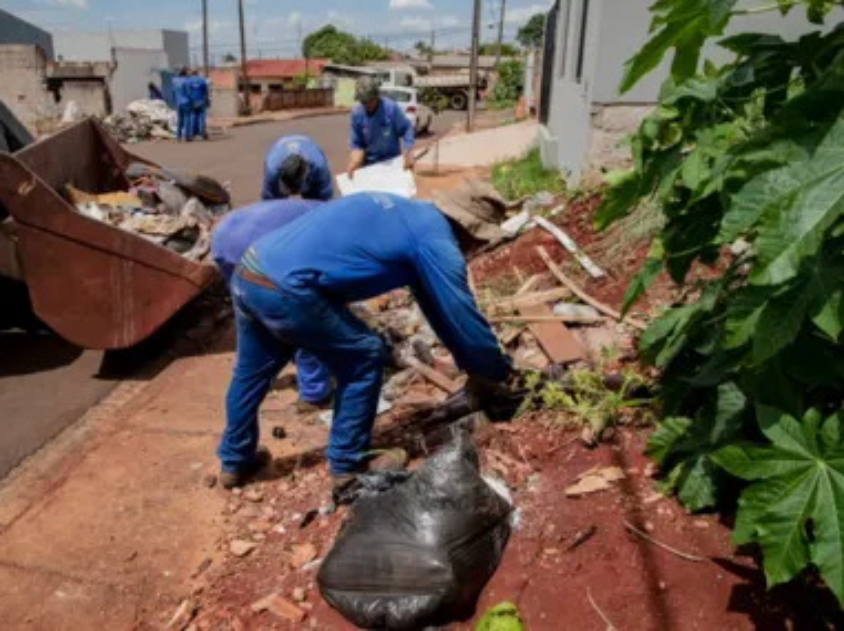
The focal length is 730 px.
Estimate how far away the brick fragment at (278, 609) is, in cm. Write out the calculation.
Endpoints: (253, 603), (305, 617)
Physical size ≈ 19.4 cm
Size in the image = √((305 − 253)² + (617 − 603)²) = 54 px
Distance from the camera = focal length × physical size / size in the image = 730 × 19.4 / 54 = 262.3 cm
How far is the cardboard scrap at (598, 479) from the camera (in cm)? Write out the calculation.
Endpoints: (565, 489), (624, 473)
Physical size ≈ 23.7 cm
Size in the image = √((624 − 565)² + (489 − 473)²) = 61 px
Distance from the camera = focal length × physical size / size in the image = 730 × 23.7 / 61 = 283.6 cm
